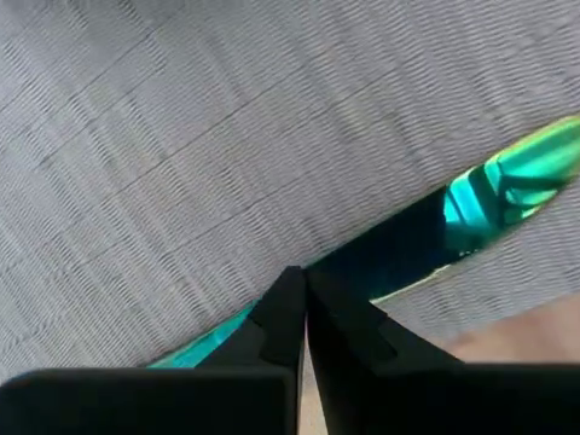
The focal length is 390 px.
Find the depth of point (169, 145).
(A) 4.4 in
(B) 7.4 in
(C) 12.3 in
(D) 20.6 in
(A) 4.4 in

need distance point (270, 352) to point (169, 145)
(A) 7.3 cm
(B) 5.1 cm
(A) 7.3 cm

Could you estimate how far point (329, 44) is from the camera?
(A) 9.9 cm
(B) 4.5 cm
(A) 9.9 cm

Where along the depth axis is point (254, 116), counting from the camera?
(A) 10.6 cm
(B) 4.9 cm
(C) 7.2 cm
(A) 10.6 cm

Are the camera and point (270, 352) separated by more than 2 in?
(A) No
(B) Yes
(B) Yes

